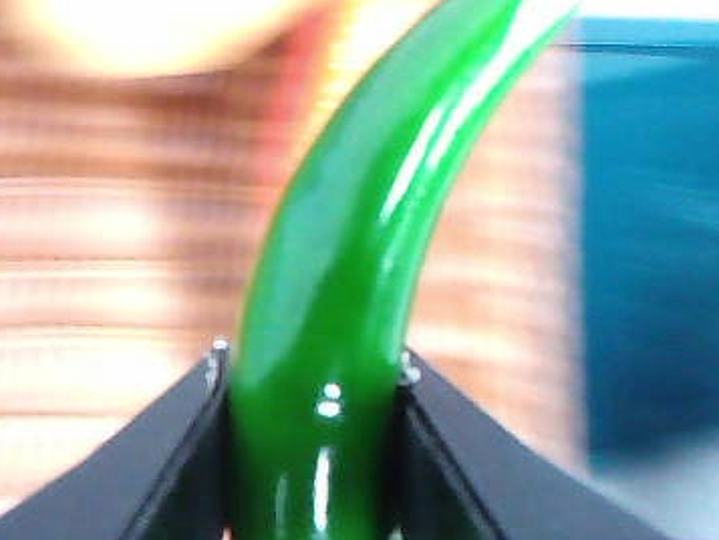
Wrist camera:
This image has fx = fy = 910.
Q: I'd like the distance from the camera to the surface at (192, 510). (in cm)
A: 10.1 cm.
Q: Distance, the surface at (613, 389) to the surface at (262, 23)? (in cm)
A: 17.9 cm.
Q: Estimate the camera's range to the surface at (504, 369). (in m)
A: 0.258 m.
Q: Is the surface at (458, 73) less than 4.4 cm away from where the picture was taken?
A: No.
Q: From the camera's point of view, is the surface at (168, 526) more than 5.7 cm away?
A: Yes.
